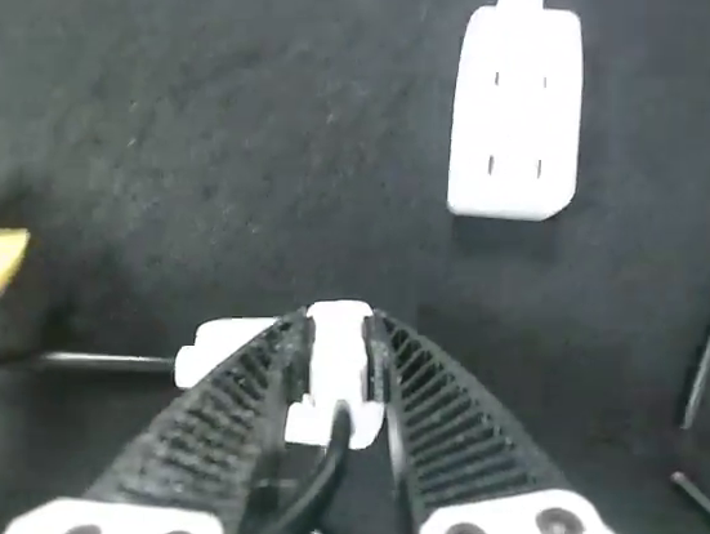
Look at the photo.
Which object, point (59, 210) or the white outlet socket near (517, 114), has more distance to the camera?
[A] point (59, 210)
[B] the white outlet socket near (517, 114)
Answer: A
Which object, the small white plug near (339, 364) or point (74, 259), has more distance to the camera?
[A] point (74, 259)
[B] the small white plug near (339, 364)
Answer: A
Which object, point (41, 352) or point (231, 479), has more distance to the camera?
[A] point (231, 479)
[B] point (41, 352)
Answer: B
Could you estimate how far point (653, 0) is from the camera?
[A] 39.1 inches
[B] 6.2 inches
[C] 21.1 inches
[D] 11.4 inches
Answer: B
How far into the scene is point (271, 201), counting from the camera?
[A] 6.7 inches
[B] 3.2 inches
Answer: A
What depth does the camera see point (585, 114) at?
[A] 3.7 inches
[B] 6.2 inches
Answer: B
